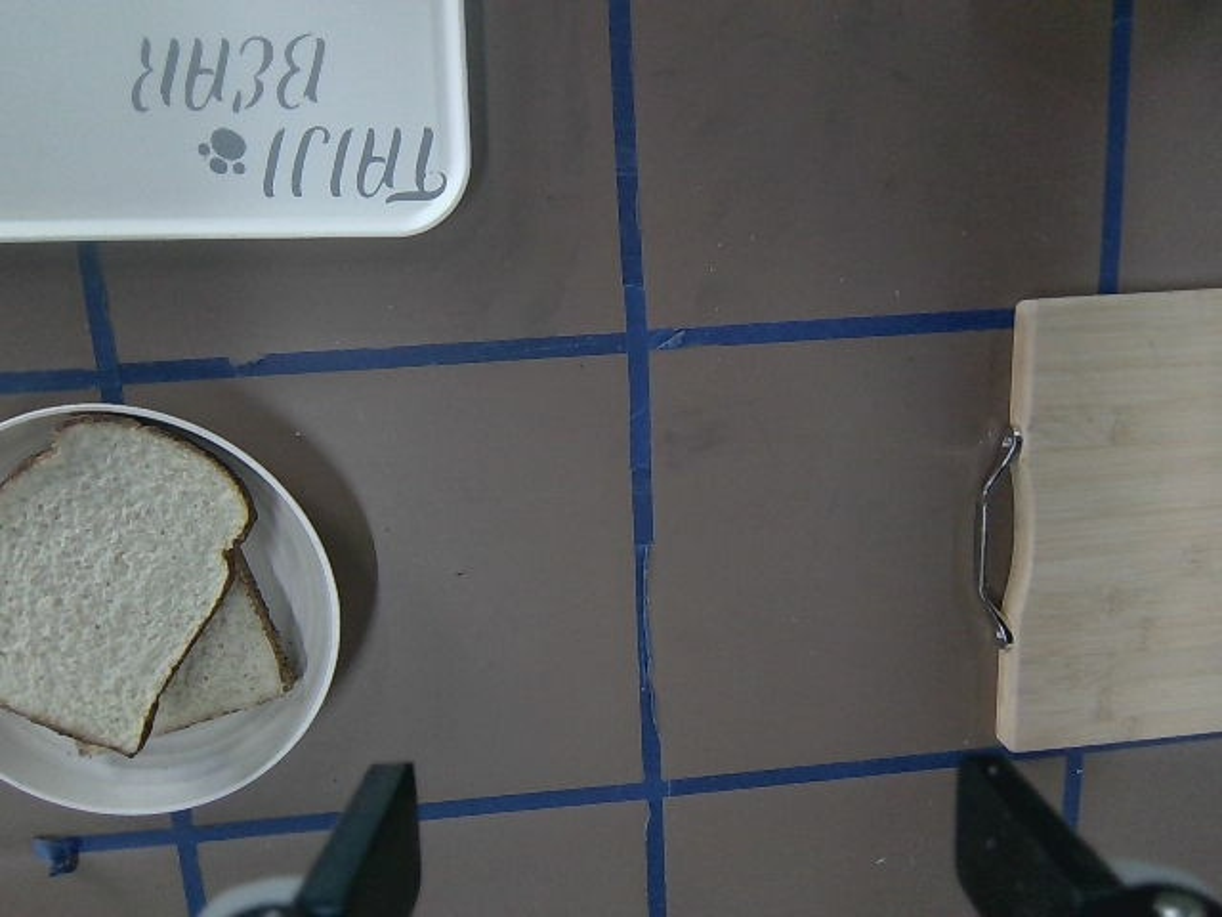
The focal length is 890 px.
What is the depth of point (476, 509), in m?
0.436
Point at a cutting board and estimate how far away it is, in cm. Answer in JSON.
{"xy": [1114, 591], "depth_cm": 45.8}
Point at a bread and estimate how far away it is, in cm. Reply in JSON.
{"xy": [125, 520], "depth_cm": 38.9}
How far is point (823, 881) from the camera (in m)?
0.495
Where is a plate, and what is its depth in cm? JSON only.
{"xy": [197, 765], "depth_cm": 43.5}
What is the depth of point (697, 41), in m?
0.401
